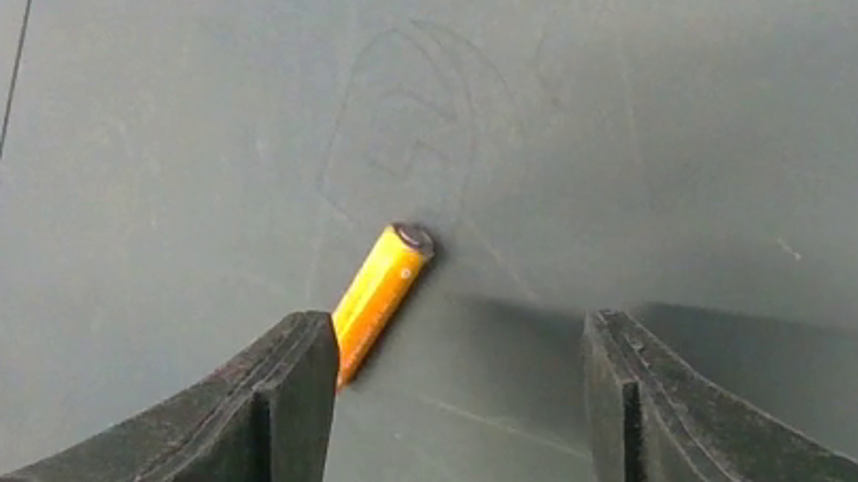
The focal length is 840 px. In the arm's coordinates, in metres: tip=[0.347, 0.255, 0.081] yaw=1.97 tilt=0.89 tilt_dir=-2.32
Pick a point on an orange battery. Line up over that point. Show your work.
Orange battery: at (404, 249)
Going straight down, the gripper lands at: (509, 313)
Offset right in the image ≈ -0.020 m
Offset up in the image ≈ 0.013 m
Image right, in the arm's axes = (cos(yaw), sin(yaw)) = (cos(1.97), sin(1.97)) = (-0.389, 0.921)
Image up, in the arm's axes = (-sin(yaw), cos(yaw)) = (-0.921, -0.389)
Move = offset right · image right + offset up · image up = -0.020 · (-0.389, 0.921) + 0.013 · (-0.921, -0.389) = (-0.004, -0.023) m
Goal = tip + move = (0.347, 0.255) + (-0.004, -0.023) = (0.343, 0.232) m
Length of the move = √((-0.004)² + (-0.023)²) = 0.023 m
Lined up to begin with (within 0.02 m)? 0.023 ≥ 0.02, so no
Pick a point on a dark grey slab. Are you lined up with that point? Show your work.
Dark grey slab: at (748, 26)
Going straight down, the gripper lands at: (509, 313)
Offset right in the image ≈ 0.046 m
Offset up in the image ≈ 0.053 m
Image right, in the arm's axes = (cos(yaw), sin(yaw)) = (cos(1.97), sin(1.97)) = (-0.389, 0.921)
Image up, in the arm's axes = (-sin(yaw), cos(yaw)) = (-0.921, -0.389)
Move = offset right · image right + offset up · image up = 0.046 · (-0.389, 0.921) + 0.053 · (-0.921, -0.389) = (-0.067, 0.022) m
Goal = tip + move = (0.347, 0.255) + (-0.067, 0.022) = (0.280, 0.277) m
Length of the move = √((-0.067)² + 0.022²) = 0.071 m
Lined up (within 0.02 m)? 0.071 ≥ 0.02, so no
